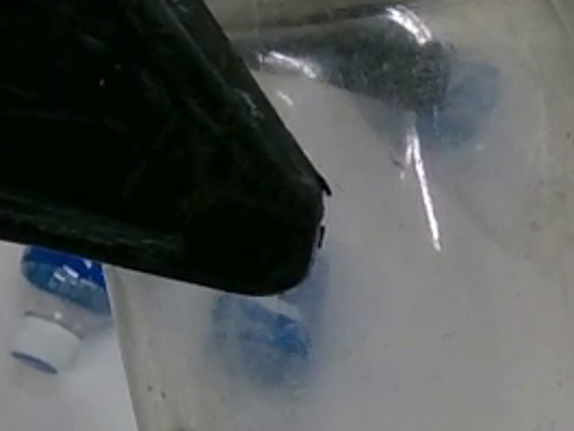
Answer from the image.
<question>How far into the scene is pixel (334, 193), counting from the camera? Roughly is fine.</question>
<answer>10 centimetres.</answer>
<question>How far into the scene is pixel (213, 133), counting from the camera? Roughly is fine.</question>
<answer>8 centimetres.</answer>
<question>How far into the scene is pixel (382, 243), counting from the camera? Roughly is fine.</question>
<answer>10 centimetres.</answer>
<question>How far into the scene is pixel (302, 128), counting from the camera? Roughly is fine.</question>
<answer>10 centimetres.</answer>
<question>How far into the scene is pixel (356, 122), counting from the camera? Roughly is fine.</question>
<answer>10 centimetres.</answer>
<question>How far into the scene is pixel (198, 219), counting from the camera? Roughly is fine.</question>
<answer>9 centimetres.</answer>
